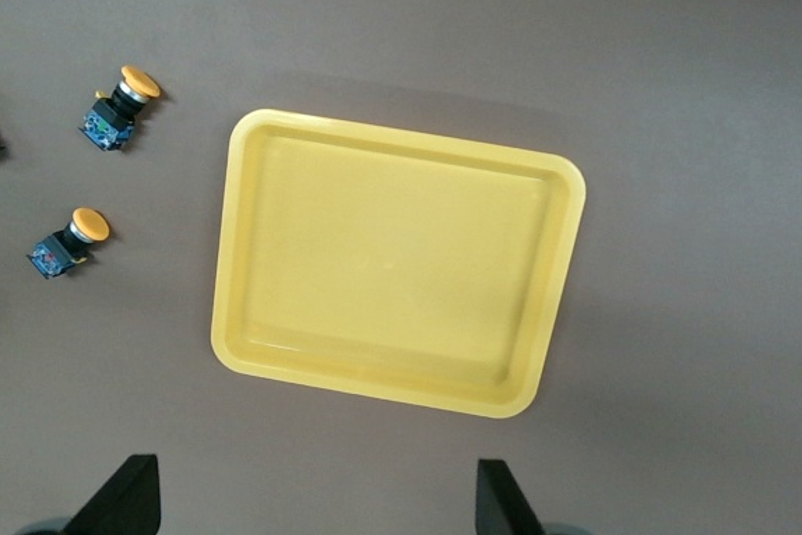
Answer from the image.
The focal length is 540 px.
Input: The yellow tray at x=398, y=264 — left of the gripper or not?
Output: No.
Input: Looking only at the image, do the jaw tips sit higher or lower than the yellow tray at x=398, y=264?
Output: Lower.
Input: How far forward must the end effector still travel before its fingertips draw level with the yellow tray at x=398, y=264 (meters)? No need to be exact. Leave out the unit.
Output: 0.39
